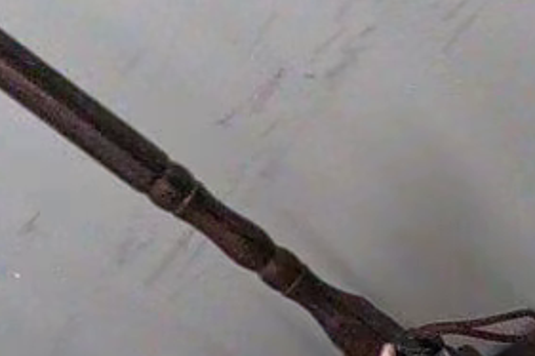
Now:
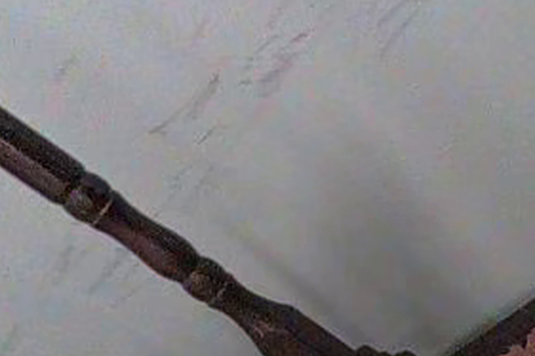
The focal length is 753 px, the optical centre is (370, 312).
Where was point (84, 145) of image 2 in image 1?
[149, 138]
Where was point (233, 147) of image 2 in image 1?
[294, 141]
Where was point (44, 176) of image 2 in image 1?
[132, 165]
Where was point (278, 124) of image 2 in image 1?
[341, 118]
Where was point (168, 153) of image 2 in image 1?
[230, 146]
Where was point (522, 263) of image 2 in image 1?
out of view
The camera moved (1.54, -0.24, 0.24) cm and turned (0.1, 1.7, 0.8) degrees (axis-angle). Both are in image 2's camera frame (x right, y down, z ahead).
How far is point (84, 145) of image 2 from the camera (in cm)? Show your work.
In image 1: (149, 138)
Lens distortion: small
Corrected for the turn = (149, 138) rotated by (-0.1, -1.7, -0.8) degrees = (122, 141)
Shift in x = 122 − 84 = 38 px
Pixels from centre = 122 − 370 = -248 px
Depth = (focal length × move right − pixels from centre × move ahead) / shift = (753 × 1.54 − (-248) × 0.24) / 38 = (1159.62 − (-59.52)) / 38 = 1219.14 / 38 = 32.1 cm
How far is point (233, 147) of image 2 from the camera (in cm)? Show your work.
In image 1: (294, 141)
Lens distortion: small
Corrected for the turn = (294, 141) rotated by (-0.1, -1.7, -0.8) degrees = (269, 143)
Shift in x = 269 − 233 = 36 px
Pixels from centre = 269 − 370 = -101 px
Depth = (focal length × move right − pixels from centre × move ahead) / shift = (753 × 1.54 − (-101) × 0.24) / 36 = (1159.62 − (-24.24)) / 36 = 1183.86 / 36 = 32.9 cm
